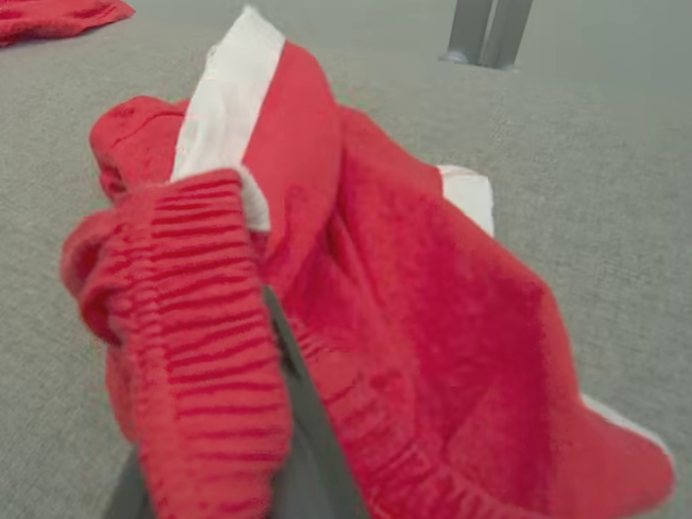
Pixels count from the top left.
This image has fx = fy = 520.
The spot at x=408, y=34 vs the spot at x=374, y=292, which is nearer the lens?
Looks like the spot at x=374, y=292.
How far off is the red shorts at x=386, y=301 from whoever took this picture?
I'd estimate 166 millimeters.
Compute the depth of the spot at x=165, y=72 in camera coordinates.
It's roughly 329 millimeters from the lens.
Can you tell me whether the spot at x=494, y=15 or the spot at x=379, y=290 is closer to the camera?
Looks like the spot at x=379, y=290.
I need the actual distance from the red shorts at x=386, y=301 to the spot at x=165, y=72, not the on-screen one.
249 millimeters
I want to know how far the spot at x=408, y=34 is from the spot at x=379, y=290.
Looks like 570 millimeters.
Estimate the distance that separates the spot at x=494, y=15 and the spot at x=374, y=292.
Approximately 546 millimeters.
